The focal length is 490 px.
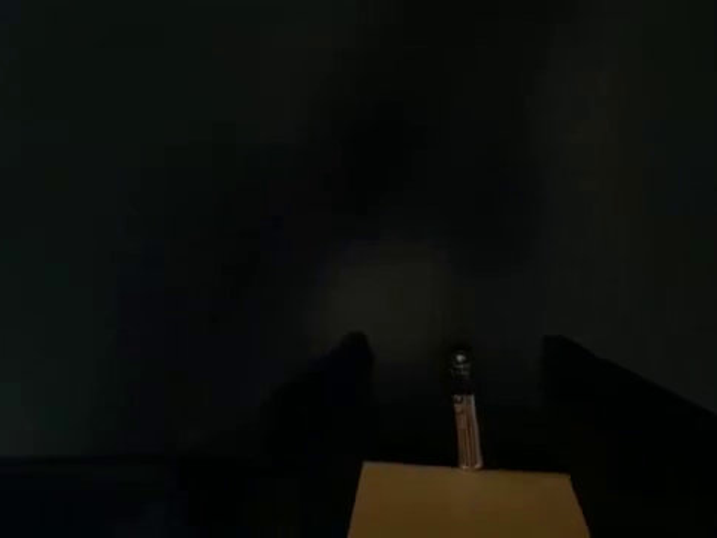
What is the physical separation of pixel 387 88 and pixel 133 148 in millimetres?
75

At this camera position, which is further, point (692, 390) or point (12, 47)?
point (692, 390)

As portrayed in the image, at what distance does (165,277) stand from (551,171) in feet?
0.41

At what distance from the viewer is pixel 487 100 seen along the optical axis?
0.453ft

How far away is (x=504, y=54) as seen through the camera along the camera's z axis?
0.13 metres

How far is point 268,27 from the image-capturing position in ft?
0.44

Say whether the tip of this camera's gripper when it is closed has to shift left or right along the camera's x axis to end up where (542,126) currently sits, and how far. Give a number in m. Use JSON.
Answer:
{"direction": "right", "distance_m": 0.034}

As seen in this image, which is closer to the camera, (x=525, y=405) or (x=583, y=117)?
(x=583, y=117)

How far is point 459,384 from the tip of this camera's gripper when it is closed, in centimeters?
6.3

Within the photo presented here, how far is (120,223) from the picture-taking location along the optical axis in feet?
0.50

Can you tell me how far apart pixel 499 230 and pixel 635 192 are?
45mm

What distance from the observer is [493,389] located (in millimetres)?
166

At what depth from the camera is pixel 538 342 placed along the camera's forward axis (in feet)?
0.53

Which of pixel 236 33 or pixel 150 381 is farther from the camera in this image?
pixel 150 381

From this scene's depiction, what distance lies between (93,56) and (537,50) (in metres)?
0.12

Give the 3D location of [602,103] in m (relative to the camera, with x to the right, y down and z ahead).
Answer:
(0.073, -0.049, 0.137)

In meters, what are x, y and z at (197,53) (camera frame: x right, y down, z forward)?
(-0.044, -0.059, 0.138)

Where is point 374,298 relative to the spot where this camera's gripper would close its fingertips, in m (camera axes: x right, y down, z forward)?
(-0.016, -0.011, 0.050)

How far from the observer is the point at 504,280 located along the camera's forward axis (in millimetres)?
154

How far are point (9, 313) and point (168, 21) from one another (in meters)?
0.10

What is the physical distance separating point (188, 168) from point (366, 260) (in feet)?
0.19

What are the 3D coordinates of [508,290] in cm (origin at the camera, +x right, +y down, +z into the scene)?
(5.0, 0.7, 15.5)

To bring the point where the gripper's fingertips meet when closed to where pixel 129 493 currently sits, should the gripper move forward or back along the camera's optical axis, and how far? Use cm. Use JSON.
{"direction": "back", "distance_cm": 7.1}

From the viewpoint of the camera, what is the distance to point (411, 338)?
162 mm

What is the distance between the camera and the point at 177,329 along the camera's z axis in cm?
16.4
